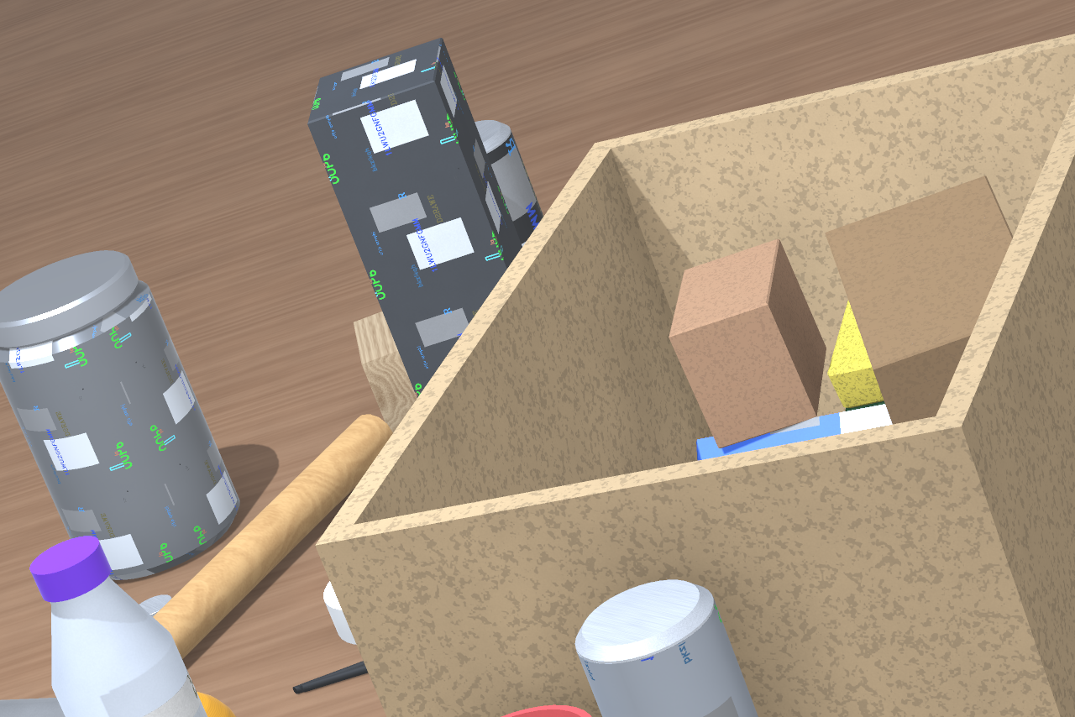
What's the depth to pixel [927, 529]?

about 130 cm

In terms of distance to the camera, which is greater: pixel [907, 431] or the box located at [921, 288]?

the box located at [921, 288]

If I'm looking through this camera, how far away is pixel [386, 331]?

about 196 cm

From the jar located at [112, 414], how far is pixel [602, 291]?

about 31 cm

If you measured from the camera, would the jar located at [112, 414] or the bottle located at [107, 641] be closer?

the bottle

